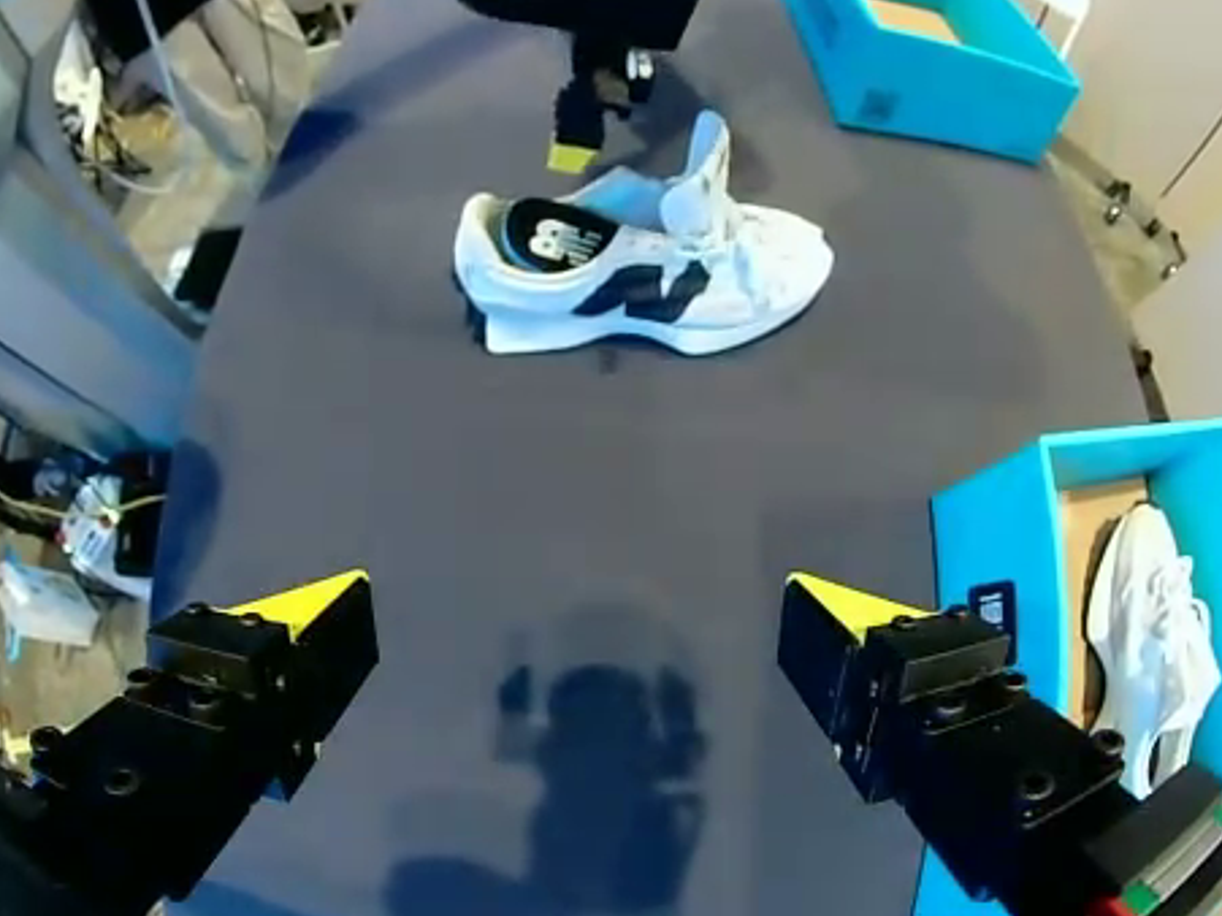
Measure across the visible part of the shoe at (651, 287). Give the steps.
Physical size ≈ 14.4 cm
Edges: (610, 171), (675, 352)
Size in the image = sqrt((675 - 610)^2 + (352 - 171)^2) = 192 px
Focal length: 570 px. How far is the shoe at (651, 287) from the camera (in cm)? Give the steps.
Depth = focal length * physical size / size in the image = 570 * 14.4 / 192 = 42.8 cm
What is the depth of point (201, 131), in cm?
110.1
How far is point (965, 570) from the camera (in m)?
0.32
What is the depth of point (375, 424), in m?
0.43
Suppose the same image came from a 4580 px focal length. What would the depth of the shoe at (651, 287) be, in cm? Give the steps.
Depth = focal length * physical size / size in the image = 4580 * 14.4 / 192 = 343.5 cm
